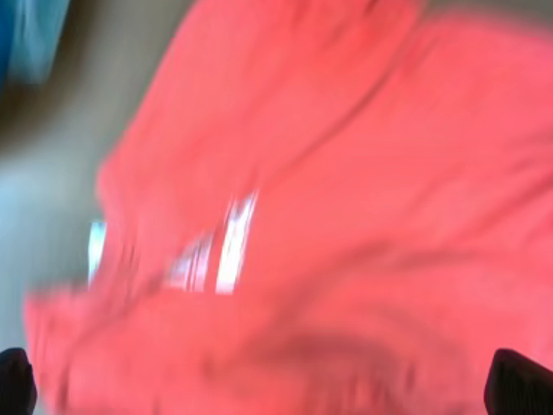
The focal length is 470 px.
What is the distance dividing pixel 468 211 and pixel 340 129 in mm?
140

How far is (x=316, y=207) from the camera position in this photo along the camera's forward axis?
1.287 feet

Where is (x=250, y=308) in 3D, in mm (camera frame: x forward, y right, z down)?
(377, -21, 81)

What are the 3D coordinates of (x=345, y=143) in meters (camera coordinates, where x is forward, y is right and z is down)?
(0.400, 0.059, -0.054)

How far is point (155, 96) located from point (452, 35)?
271 mm

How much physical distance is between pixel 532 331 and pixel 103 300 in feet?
1.245

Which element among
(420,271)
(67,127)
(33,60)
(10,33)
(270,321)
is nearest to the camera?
(10,33)

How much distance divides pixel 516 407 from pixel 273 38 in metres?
0.354

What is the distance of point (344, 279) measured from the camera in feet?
1.299

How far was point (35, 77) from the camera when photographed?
1.128ft

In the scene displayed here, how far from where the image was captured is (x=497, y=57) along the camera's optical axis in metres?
0.437

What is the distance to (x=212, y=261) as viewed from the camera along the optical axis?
1.218 ft

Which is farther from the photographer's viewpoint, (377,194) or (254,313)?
(377,194)

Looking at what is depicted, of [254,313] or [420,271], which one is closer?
[254,313]

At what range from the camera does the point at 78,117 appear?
0.352 meters

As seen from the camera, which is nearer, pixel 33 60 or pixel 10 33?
pixel 10 33

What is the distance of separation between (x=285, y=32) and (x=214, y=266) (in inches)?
7.95

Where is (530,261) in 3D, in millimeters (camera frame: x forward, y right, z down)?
(438, 235, 49)

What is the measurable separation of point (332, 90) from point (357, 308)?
186 millimetres

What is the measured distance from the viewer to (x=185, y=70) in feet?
1.218

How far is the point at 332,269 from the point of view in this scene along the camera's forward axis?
0.394 metres

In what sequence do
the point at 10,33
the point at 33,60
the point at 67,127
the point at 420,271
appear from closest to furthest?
the point at 10,33 → the point at 33,60 → the point at 67,127 → the point at 420,271

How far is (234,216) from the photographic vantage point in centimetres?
37.6
